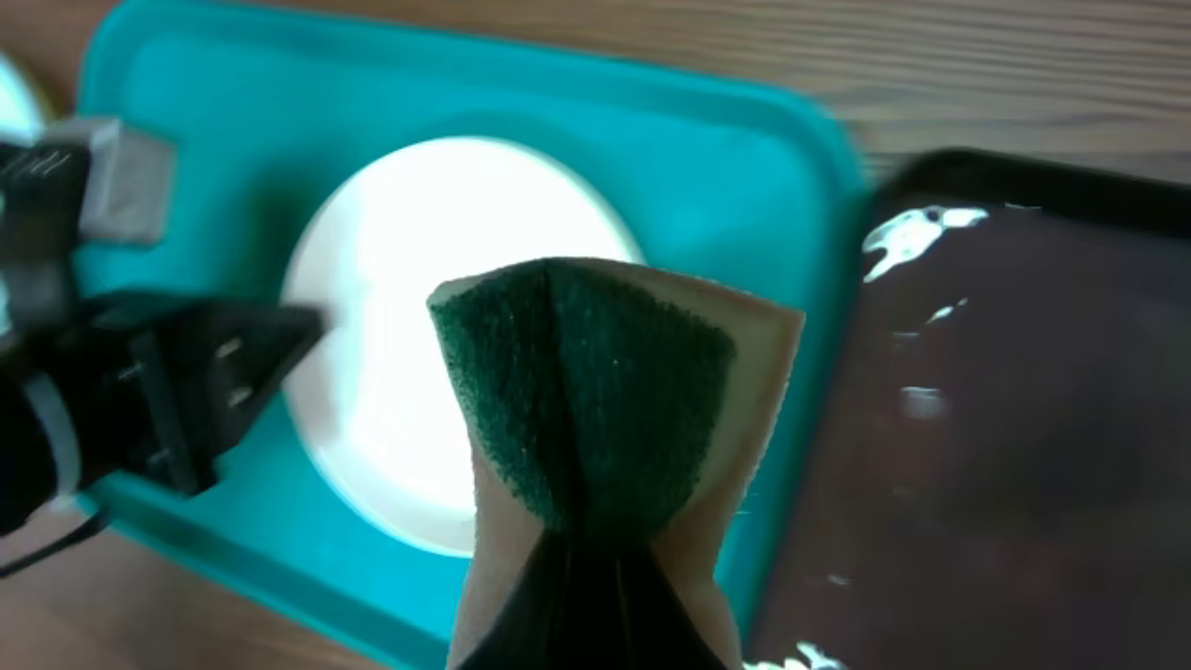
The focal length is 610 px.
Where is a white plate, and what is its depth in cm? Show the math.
Position in the image: (466, 205)
Opposite edges: (334, 486), (525, 150)
Size in the image = sqrt((525 - 334)^2 + (486 - 150)^2) = 386 px
Real size ≈ 19.1 cm
Depth = focal length * real size / size in the image = 610 * 19.1 / 386 = 30.2 cm
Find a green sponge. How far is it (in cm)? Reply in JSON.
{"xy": [588, 365], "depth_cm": 8.3}
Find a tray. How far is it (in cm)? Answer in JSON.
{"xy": [287, 93], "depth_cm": 31.0}
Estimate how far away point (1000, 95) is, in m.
0.220
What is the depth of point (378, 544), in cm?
31.5
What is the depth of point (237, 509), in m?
0.343
